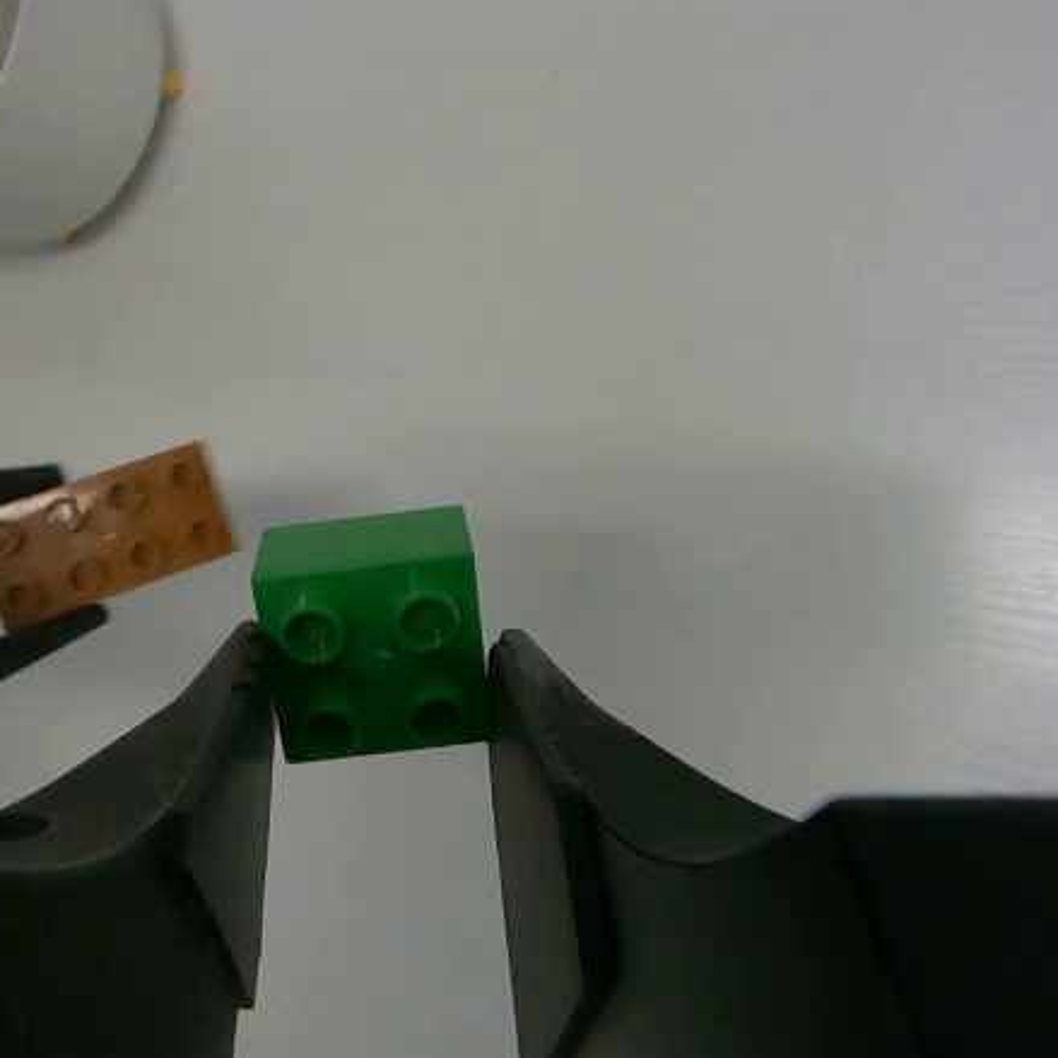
To find the orange rectangular plastic brick @ (104, 536) in the image after spotting the green square plastic brick @ (367, 630), should I look right or left? Return JSON.
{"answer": "left"}
Swiping on a touchscreen showing this image from the orange rectangular plastic brick @ (104, 536) straight over to the green square plastic brick @ (367, 630), would the swipe go left or right? Return JSON.
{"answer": "right"}
Which half of a non-mirrored copy of this photo contains the part of the bowl @ (68, 116), left or right? Return JSON.
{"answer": "left"}
Suppose a cable pulls the green square plastic brick @ (367, 630) and the orange rectangular plastic brick @ (104, 536) toward the lens at the same speed. Does the green square plastic brick @ (367, 630) arrive first? Return JSON.
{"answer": "yes"}
If a flash went off at the camera, which object would its light reach last, the orange rectangular plastic brick @ (104, 536) or the green square plastic brick @ (367, 630)? Return JSON.
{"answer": "the orange rectangular plastic brick"}
